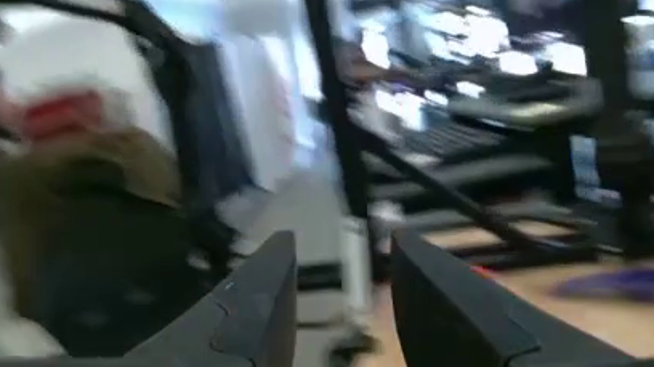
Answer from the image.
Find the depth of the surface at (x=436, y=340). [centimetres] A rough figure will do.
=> 8 cm
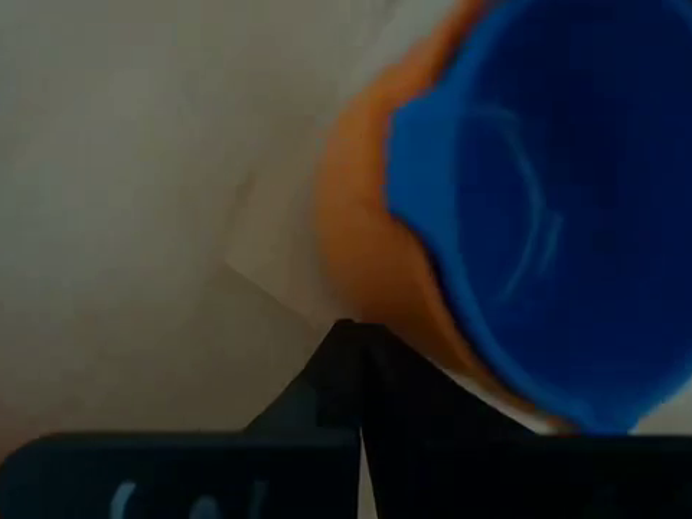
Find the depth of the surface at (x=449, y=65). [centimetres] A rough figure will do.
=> 8 cm
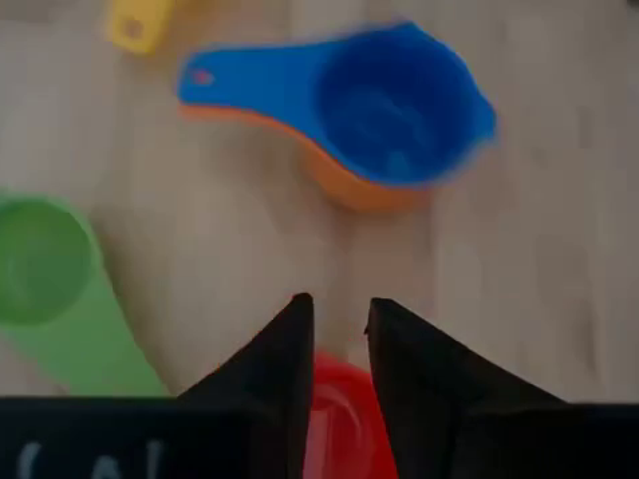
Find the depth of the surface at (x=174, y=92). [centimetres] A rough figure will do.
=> 25 cm
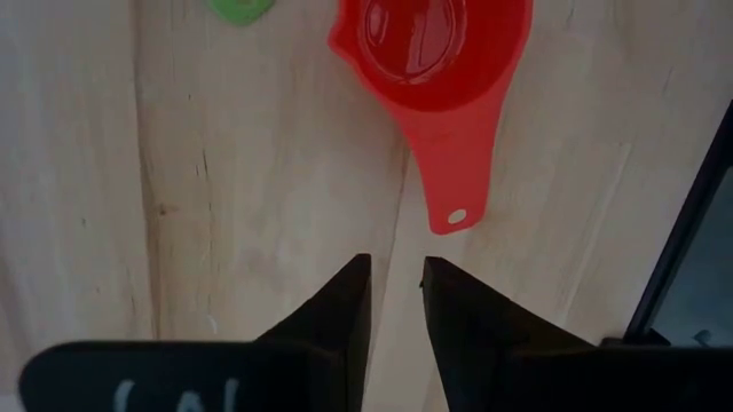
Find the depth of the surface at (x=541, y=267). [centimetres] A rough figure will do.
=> 25 cm
